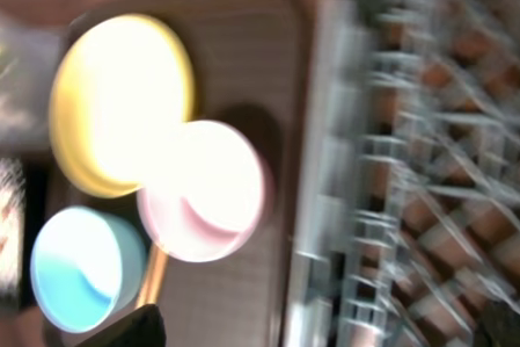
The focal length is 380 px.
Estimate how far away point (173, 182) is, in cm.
35.2
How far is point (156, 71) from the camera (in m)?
0.382
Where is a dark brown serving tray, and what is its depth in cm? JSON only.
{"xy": [241, 30], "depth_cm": 35.9}
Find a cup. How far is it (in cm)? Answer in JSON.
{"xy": [87, 268], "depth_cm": 42.0}
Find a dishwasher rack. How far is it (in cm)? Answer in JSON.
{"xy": [496, 188], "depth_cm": 27.3}
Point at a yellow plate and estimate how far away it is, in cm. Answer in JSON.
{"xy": [123, 87], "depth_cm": 40.7}
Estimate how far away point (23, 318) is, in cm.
46.3
